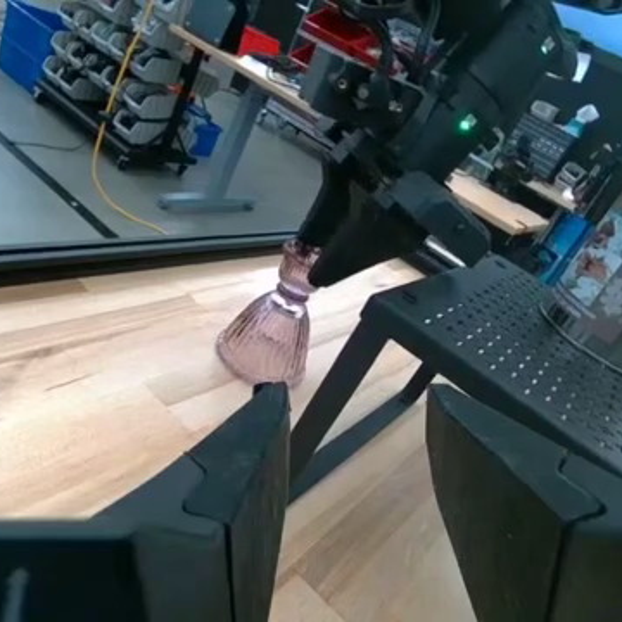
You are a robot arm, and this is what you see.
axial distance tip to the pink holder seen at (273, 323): 27 cm
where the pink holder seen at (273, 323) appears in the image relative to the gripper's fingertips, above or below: Above
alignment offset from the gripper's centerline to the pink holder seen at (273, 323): Left 4 cm and down 8 cm
